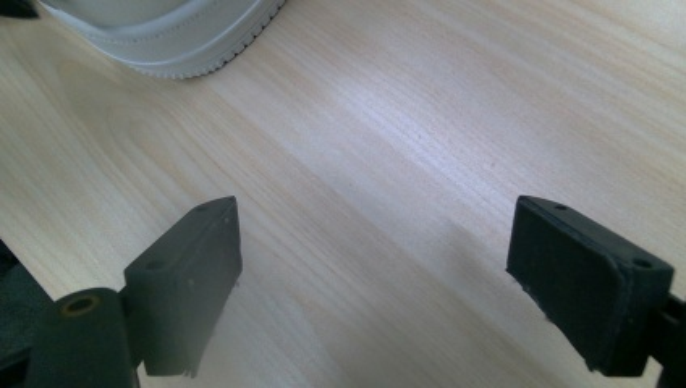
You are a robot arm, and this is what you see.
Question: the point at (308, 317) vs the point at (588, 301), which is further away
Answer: point at (308, 317)

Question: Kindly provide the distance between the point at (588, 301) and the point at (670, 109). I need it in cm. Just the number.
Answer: 10.3

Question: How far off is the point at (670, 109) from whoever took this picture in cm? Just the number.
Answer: 12.6

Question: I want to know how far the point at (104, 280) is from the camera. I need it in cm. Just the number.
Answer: 14.2

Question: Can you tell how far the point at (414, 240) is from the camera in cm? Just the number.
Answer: 13.0

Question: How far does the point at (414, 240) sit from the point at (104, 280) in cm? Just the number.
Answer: 12.5

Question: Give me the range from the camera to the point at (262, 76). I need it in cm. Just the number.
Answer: 14.6

